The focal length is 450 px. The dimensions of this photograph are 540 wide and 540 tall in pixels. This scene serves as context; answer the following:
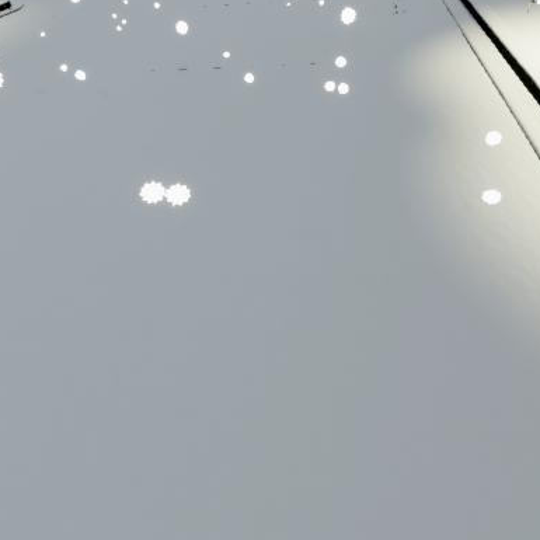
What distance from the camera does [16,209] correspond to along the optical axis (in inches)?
226

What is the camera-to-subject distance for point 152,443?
10.6 feet

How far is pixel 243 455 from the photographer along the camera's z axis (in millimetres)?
3088

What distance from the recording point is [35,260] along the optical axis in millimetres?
4907

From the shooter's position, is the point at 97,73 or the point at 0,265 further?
the point at 97,73

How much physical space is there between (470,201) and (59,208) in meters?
4.90

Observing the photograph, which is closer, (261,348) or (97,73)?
(261,348)

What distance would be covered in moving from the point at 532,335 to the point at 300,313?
185cm

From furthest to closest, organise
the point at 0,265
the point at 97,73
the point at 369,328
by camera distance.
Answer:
the point at 97,73, the point at 0,265, the point at 369,328

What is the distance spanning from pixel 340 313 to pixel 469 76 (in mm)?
5953

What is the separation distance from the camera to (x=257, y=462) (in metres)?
3.04

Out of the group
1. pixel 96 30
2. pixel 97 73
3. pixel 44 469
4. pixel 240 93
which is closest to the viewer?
pixel 44 469

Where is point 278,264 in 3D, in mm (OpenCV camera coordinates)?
(93, -65, 4424)

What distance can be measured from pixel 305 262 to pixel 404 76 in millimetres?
5251

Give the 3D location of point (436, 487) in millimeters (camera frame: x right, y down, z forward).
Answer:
(1022, 1314, 2786)

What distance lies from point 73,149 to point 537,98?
7.03 meters

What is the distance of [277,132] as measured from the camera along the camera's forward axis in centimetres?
662

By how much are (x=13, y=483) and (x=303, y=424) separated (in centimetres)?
196

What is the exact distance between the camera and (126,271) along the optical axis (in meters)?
4.61

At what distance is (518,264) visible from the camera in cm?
406

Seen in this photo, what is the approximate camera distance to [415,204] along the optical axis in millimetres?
4912

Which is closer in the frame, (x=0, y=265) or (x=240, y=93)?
(x=0, y=265)

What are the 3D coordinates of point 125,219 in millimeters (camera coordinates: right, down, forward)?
(-1681, -605, 5307)
